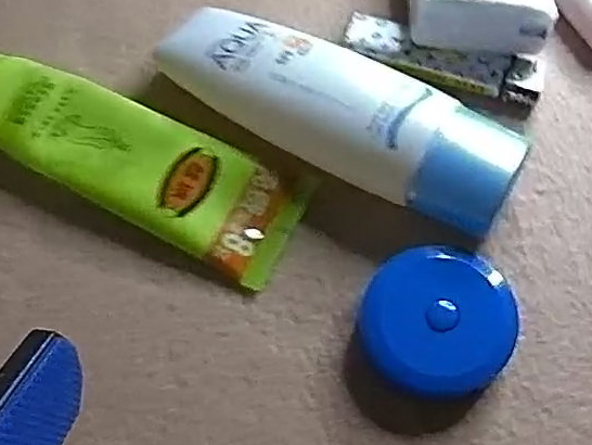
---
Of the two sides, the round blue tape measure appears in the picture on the right.
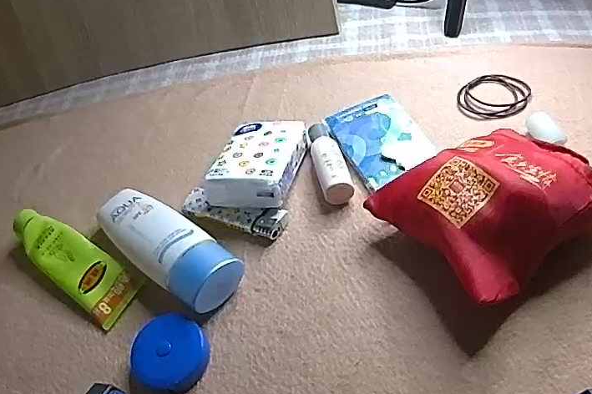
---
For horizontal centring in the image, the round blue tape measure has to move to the right.
